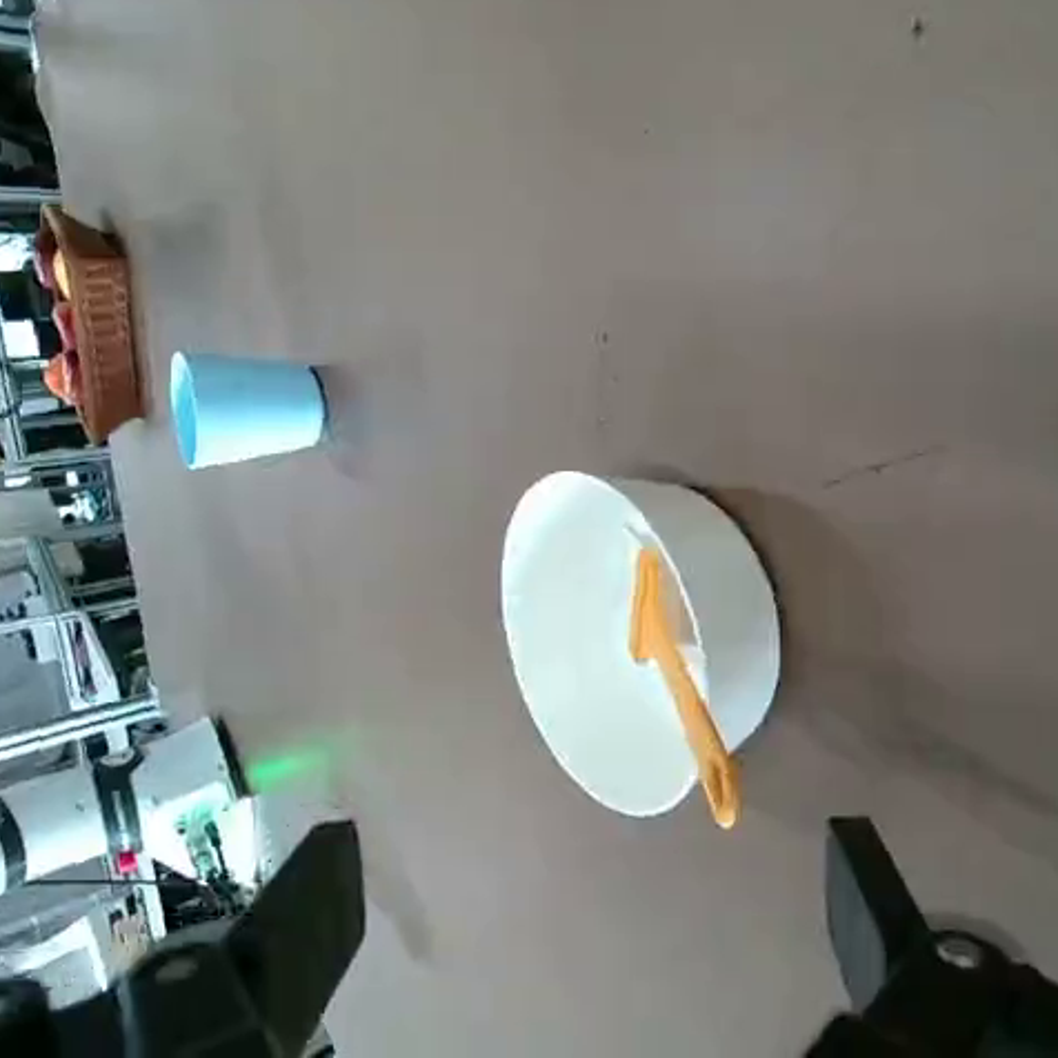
Side to side, the width of the cup located at <236, 407> is about 6.5 centimeters.
The actual length of the cup located at <236, 407> is close to 10.1 centimeters.
The direct distance between the orange brush located at <652, 636> and the cup located at <236, 407> works out to 37.4 centimeters.
The estimated depth of the cup located at <236, 407> from the camera is 54.5 centimeters.
